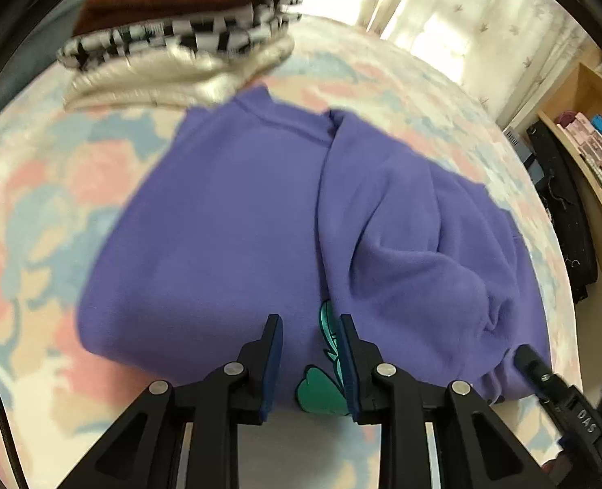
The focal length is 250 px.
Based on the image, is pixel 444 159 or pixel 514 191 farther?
pixel 514 191

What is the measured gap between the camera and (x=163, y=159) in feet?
0.511

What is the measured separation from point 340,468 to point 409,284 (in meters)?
0.125

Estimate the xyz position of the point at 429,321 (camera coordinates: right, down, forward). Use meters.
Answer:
(0.076, 0.045, 0.131)

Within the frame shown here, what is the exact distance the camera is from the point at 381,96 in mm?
382

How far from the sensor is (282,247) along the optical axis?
15.2 cm

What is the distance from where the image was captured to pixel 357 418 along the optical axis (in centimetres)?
5.9

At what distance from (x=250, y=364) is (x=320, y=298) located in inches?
2.85

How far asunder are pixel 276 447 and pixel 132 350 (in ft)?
0.314

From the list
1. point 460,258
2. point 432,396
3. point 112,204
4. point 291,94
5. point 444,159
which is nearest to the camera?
point 432,396

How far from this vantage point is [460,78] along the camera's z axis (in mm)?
858

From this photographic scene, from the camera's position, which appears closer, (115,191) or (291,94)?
(115,191)

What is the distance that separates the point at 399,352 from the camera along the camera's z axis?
0.414 feet

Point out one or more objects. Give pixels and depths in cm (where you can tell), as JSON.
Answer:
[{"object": "bed", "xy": [31, 211]}, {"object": "purple sweatshirt", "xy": [225, 236], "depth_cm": 14.6}]

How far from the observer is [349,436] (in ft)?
0.394

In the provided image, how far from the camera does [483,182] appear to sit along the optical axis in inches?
14.07

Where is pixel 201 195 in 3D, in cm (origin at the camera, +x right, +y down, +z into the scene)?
(-6.5, -3.3, 15.4)

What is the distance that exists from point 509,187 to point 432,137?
9.63 inches
